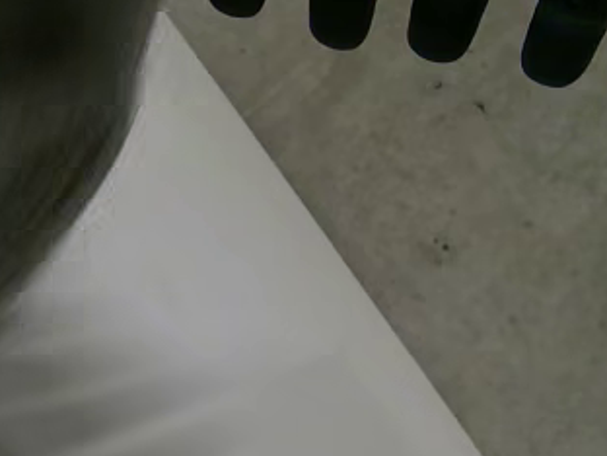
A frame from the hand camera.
pixel (384, 293) z-depth - 68.9 cm.
extra depth of pixel (604, 76) over pixel (265, 433) - 29.1 cm.
pixel (444, 102) depth value - 67.9 cm.
